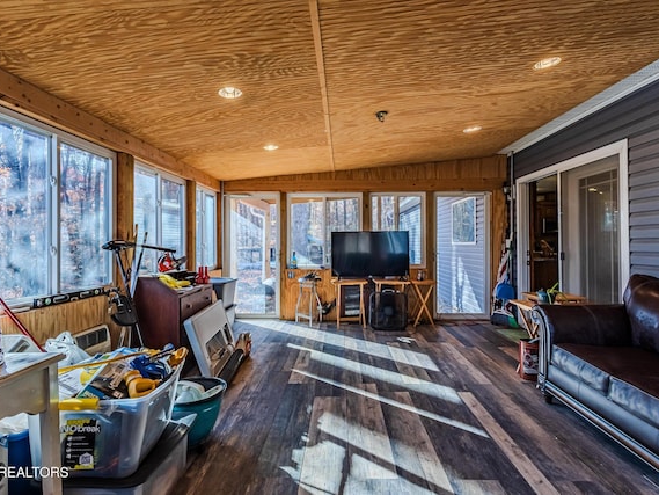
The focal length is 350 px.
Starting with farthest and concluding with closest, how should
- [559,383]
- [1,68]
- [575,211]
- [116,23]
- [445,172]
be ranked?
[445,172] > [575,211] > [559,383] > [1,68] > [116,23]

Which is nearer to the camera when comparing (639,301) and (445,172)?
(639,301)

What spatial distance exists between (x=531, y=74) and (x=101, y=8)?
280 cm

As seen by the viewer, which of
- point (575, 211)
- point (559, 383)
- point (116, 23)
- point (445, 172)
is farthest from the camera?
point (445, 172)

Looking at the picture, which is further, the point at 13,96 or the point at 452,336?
the point at 452,336

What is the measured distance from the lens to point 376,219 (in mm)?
5617

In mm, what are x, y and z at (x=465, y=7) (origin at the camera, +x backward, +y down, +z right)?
(-1746, -1219, 691)

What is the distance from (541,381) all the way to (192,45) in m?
3.35

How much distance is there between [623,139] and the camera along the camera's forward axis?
10.4 ft

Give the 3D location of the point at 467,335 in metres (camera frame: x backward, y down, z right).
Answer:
(-4.64, 1.19, 1.87)

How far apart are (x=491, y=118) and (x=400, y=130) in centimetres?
96

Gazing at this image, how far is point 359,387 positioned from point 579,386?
1603mm

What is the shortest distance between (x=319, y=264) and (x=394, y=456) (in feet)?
12.5

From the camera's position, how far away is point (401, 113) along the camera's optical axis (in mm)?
3262

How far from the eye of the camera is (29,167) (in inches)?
91.8

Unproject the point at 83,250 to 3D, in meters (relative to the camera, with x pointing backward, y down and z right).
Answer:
(-2.80, 0.03, -1.97)

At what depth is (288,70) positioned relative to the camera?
7.22ft

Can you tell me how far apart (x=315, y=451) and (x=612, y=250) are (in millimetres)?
3708

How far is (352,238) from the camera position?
5210mm

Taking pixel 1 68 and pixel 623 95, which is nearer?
pixel 1 68

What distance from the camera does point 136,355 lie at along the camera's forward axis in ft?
6.33

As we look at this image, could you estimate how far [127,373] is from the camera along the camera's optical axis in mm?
1709

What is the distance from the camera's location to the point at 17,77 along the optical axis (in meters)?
2.04
